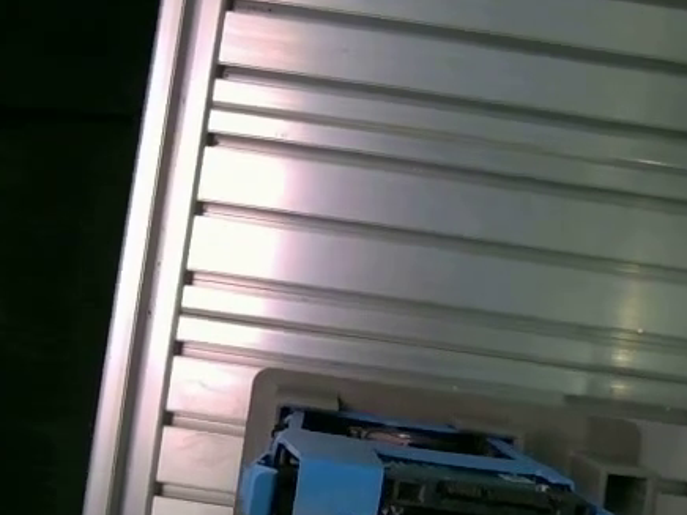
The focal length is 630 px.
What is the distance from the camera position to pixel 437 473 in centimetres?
20.2

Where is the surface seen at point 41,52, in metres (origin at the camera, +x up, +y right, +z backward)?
(0.379, -0.560, -1.170)

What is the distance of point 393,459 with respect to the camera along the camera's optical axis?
216mm

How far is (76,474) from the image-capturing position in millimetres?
1081

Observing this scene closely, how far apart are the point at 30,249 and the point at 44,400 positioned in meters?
0.28

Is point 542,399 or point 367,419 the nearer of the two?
point 367,419

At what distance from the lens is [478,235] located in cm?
35.4

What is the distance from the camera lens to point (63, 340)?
1107 mm

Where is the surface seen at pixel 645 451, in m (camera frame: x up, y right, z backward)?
(-0.109, 0.170, -0.344)

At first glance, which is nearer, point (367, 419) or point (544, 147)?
point (367, 419)

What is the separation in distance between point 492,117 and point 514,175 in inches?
1.40

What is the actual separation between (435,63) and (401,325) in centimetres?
15.0

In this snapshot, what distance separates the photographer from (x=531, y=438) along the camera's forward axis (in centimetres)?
33.9

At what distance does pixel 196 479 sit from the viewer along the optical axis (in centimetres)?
33.6

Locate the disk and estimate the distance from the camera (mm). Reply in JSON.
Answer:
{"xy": [416, 473], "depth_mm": 197}

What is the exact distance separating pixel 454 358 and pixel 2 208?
1.05 metres

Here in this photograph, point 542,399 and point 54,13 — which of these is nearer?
point 542,399

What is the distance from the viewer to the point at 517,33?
0.37m
